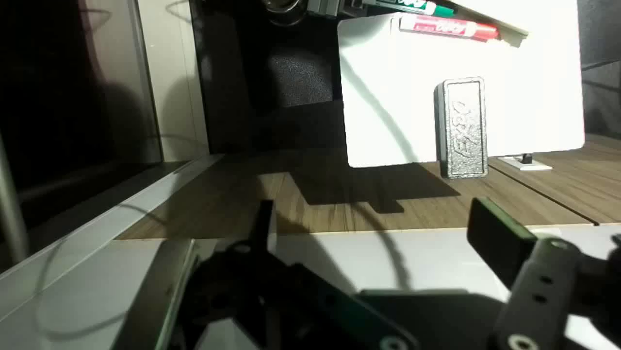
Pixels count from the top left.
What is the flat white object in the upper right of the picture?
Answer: It is a small whiteboard.
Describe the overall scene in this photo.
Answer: A small whiteboard with markers and an eraser on it sits above a wooden surface, lit by strong light that casts dark shadows. Black gripper parts reach in along the bottom edge, over a white surface. The left side shows a pale frame and a dark area.
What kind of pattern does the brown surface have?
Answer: It has a wood grain pattern.
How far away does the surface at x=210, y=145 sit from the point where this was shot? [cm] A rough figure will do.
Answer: 162 centimetres
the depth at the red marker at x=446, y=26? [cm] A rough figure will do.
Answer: 45 centimetres
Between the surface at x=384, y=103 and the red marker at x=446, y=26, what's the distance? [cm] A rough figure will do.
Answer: 12 centimetres
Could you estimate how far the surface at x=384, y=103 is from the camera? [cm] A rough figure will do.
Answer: 49 centimetres
